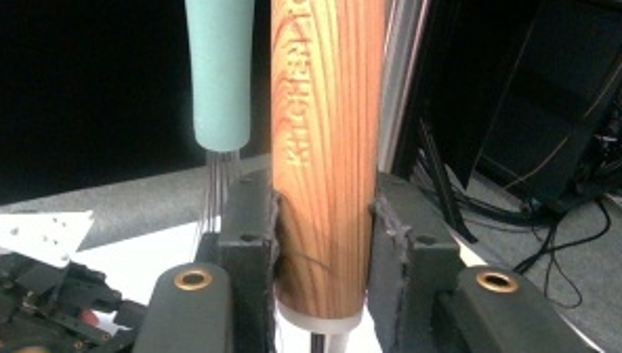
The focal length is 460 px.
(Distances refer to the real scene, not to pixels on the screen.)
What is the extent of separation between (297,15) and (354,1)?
0.011 m

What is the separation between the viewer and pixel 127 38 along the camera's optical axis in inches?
46.73

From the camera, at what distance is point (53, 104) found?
3.855 feet

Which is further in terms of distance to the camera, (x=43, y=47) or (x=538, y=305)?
(x=43, y=47)

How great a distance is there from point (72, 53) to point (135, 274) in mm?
900

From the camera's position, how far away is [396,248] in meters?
0.081

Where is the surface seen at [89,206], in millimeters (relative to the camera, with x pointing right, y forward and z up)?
(-673, 1331, -92)

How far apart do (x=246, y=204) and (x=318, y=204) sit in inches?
0.56

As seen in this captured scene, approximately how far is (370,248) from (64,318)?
307mm

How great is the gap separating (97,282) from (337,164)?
340mm

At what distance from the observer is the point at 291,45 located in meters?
0.090

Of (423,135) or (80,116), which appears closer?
(80,116)

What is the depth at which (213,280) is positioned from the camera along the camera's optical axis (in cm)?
7.1

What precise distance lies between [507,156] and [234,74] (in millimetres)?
1660

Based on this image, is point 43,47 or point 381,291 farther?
point 43,47

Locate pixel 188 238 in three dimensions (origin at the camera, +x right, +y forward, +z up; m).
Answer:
(-0.142, 0.514, -0.071)

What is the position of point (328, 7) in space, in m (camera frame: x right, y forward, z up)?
(0.003, 0.086, 0.031)

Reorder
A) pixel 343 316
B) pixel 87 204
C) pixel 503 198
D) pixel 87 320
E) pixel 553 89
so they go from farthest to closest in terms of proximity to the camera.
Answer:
pixel 503 198, pixel 553 89, pixel 87 204, pixel 87 320, pixel 343 316

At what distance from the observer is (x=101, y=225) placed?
50.21 inches

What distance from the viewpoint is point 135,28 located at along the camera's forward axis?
118.4 cm

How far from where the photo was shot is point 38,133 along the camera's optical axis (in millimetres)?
1199

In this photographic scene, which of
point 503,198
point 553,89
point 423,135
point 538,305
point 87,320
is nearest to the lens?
point 538,305

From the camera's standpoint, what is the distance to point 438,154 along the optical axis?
61.01 inches
